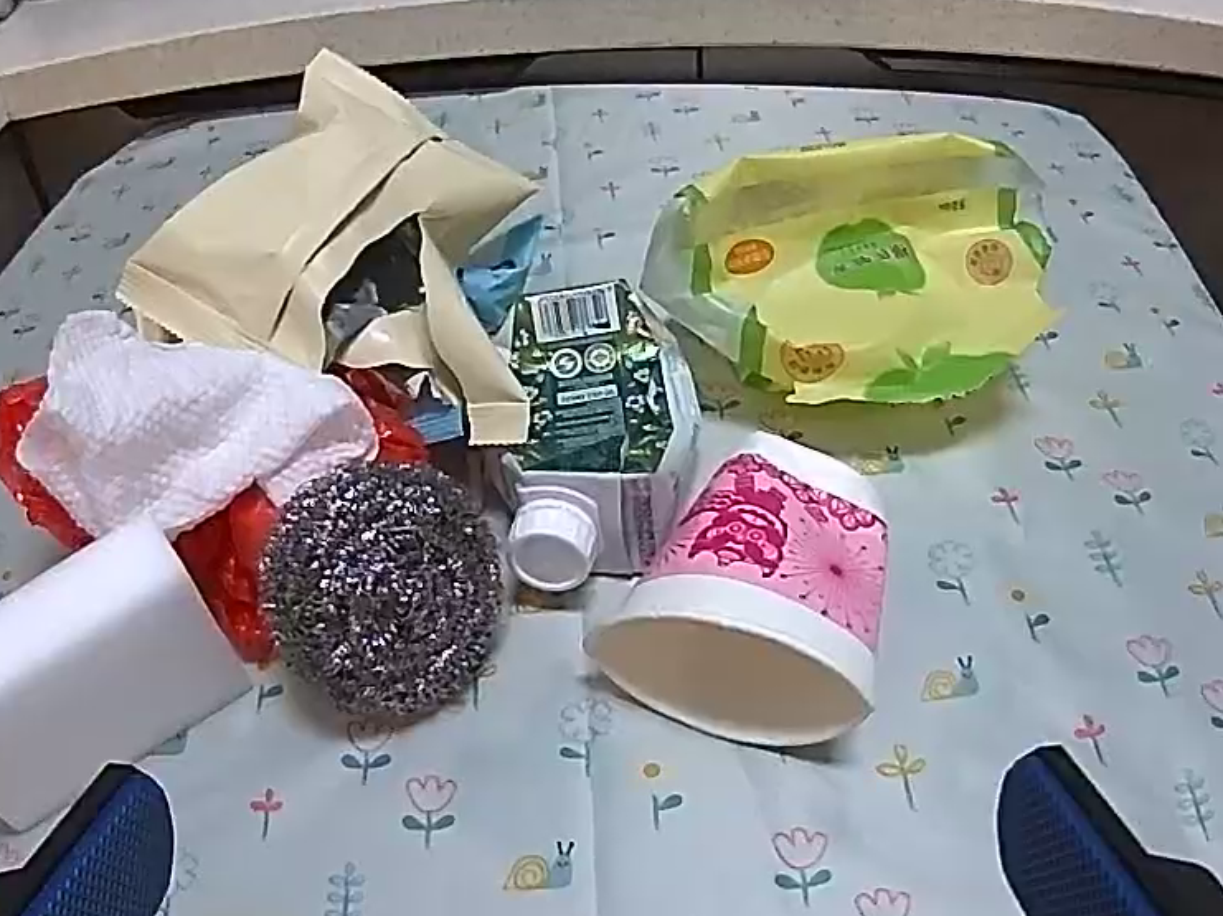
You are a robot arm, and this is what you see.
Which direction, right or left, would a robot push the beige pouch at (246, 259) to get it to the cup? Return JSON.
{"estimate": "right"}

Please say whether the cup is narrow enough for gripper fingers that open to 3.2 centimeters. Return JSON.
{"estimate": false}

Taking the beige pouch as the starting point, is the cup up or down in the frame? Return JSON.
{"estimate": "down"}

